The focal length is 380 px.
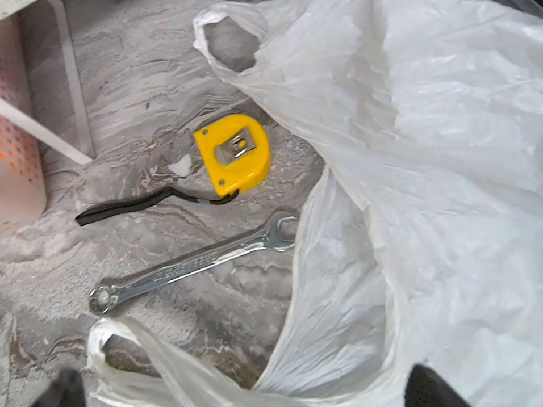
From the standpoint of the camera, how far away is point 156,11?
14.91 inches

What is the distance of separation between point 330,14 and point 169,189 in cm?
18.7

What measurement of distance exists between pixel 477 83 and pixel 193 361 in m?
0.21

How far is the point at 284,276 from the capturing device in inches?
11.33

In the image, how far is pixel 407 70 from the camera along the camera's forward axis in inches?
7.00

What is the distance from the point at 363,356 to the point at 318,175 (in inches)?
4.88

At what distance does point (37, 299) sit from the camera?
0.32 meters

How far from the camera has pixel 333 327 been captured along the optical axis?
0.873ft

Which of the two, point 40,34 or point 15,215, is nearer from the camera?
point 15,215

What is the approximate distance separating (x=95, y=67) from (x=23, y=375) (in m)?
0.27

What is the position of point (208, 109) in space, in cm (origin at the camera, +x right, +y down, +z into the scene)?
(-5.9, -8.0, 33.6)

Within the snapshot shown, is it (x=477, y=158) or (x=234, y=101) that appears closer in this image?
(x=477, y=158)

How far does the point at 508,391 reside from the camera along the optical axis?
0.23 meters

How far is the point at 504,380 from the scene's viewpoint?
0.23 metres

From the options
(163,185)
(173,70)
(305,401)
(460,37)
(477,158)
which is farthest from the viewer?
(173,70)

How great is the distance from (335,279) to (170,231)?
0.447ft

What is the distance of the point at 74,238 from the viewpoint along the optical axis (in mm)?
326

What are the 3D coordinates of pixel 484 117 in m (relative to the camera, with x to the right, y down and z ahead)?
(0.099, -0.039, 0.183)

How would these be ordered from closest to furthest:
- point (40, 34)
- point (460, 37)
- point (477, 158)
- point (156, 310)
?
point (460, 37) < point (477, 158) < point (156, 310) < point (40, 34)

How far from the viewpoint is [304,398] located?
9.53 inches

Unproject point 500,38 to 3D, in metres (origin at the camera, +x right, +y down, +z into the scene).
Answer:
(0.093, -0.064, 0.158)

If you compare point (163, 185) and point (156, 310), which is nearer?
point (156, 310)

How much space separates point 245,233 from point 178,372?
0.10 m
